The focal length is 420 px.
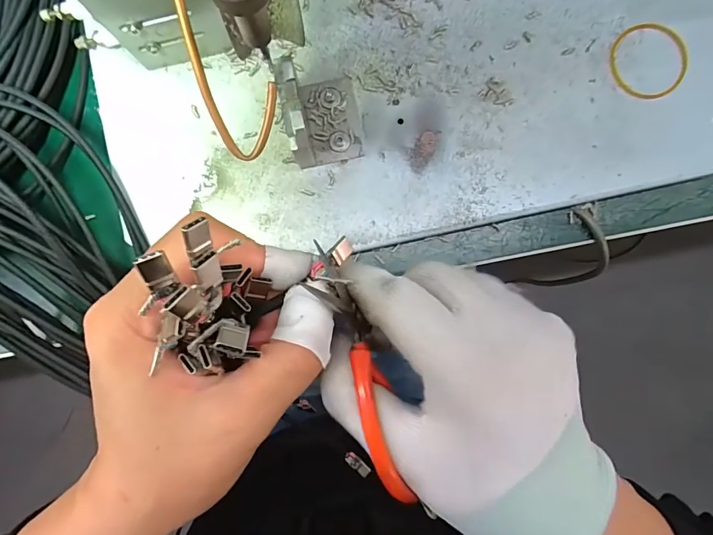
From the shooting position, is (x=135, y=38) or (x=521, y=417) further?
(x=135, y=38)

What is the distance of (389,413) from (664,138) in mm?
245

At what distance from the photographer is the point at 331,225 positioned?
258 millimetres

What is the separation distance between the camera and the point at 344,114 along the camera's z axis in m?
0.258

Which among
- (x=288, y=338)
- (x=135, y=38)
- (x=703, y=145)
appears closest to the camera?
(x=288, y=338)

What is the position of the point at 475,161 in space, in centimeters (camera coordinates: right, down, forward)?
(7.3, -6.5, 25.9)

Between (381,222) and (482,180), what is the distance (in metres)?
0.067

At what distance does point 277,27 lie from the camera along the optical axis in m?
0.190

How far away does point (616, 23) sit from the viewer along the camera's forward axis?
0.863 ft

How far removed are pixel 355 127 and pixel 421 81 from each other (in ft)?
0.164

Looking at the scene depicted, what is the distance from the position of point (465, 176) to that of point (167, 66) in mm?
197

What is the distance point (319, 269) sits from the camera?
159 mm

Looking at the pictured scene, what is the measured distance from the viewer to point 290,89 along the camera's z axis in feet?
0.722

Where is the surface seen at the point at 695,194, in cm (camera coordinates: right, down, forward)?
(21.6, -4.7, 27.1)

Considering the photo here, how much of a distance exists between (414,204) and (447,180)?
0.026 metres

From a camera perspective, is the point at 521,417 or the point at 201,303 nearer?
the point at 201,303

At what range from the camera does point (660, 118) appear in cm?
26.1

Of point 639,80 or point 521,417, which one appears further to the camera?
point 639,80

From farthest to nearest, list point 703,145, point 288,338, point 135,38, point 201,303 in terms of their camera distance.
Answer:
point 703,145 > point 135,38 > point 288,338 > point 201,303

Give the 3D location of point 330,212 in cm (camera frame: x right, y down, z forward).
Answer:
(-1.6, -3.3, 25.8)

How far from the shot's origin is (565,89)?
0.261 m

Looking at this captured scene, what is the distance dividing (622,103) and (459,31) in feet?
0.360

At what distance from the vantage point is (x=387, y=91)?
0.858 ft
